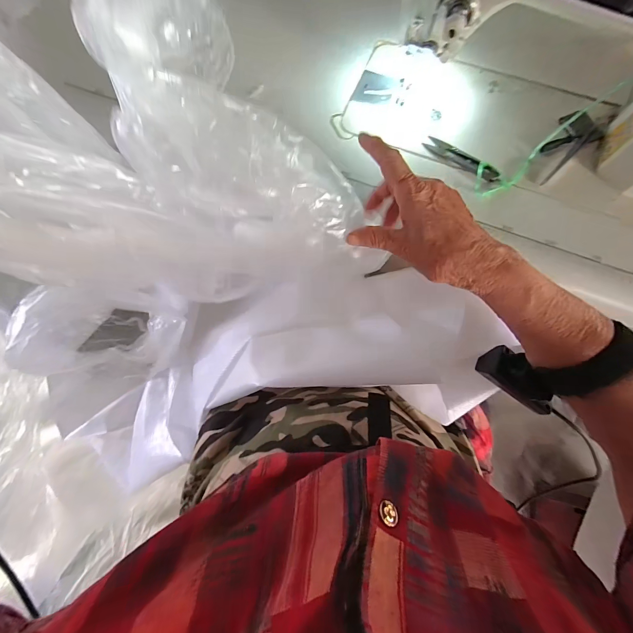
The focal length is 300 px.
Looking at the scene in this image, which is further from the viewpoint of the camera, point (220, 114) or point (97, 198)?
point (220, 114)

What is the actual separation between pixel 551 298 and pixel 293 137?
0.269m

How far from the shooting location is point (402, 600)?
0.165 meters

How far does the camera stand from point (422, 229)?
0.245 m

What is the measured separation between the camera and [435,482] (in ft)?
0.757

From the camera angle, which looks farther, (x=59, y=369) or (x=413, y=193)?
(x=59, y=369)

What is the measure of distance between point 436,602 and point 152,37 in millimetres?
466

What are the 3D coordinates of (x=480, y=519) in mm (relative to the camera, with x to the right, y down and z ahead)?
(121, 150, 224)

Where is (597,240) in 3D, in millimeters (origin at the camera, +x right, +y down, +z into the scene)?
(334, -91, 361)

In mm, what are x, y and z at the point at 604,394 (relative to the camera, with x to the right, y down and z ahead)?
(213, 58, 225)

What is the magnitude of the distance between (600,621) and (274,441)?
0.866 feet

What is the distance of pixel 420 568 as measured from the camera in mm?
181

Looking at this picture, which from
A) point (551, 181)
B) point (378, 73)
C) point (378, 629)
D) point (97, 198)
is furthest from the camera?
point (378, 73)

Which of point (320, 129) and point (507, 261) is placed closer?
point (507, 261)

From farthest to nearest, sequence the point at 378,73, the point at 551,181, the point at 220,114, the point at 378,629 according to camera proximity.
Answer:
the point at 378,73 > the point at 551,181 > the point at 220,114 > the point at 378,629

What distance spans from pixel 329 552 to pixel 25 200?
28.7 centimetres

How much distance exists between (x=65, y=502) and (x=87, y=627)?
0.983 meters

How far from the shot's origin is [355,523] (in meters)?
0.186

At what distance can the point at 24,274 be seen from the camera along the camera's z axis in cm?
21.6

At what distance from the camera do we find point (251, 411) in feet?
1.273

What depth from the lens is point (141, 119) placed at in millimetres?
251

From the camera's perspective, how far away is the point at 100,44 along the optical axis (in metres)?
0.239

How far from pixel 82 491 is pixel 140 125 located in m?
1.063
